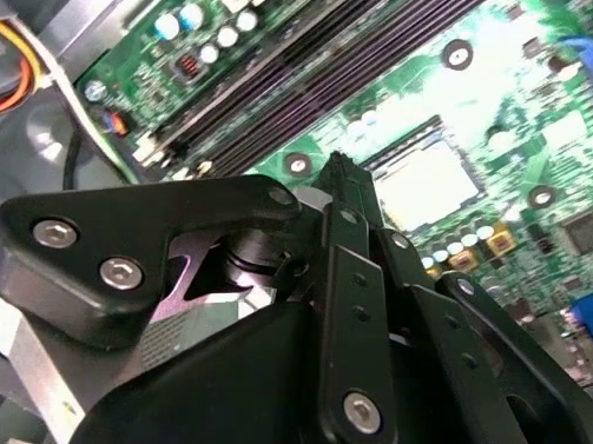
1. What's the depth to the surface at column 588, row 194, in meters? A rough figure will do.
0.20 meters, roughly.
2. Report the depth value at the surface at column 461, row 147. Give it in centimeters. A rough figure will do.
It's 19 centimeters away.
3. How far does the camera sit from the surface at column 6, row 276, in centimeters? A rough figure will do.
That's 7 centimeters.
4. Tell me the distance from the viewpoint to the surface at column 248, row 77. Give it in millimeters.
149 millimeters from the camera.
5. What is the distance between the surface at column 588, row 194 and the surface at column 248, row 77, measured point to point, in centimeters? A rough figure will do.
Looks like 15 centimeters.
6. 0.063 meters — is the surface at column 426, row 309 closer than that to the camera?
No.
